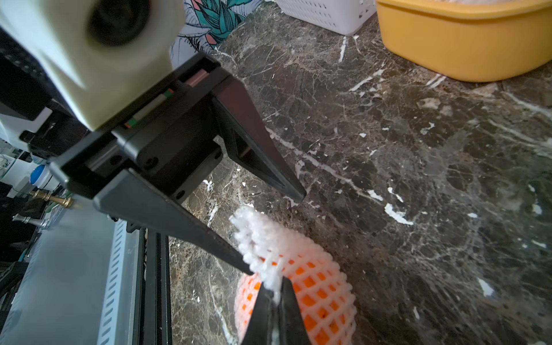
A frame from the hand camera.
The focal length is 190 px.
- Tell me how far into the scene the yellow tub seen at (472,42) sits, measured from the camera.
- around 13.3 centimeters
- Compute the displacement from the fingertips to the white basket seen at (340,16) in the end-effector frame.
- 7.9 centimeters to the right, 14.7 centimeters up, 23.0 centimeters forward
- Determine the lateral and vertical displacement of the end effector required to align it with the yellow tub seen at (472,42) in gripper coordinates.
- 13.6 centimeters to the right, 10.6 centimeters up
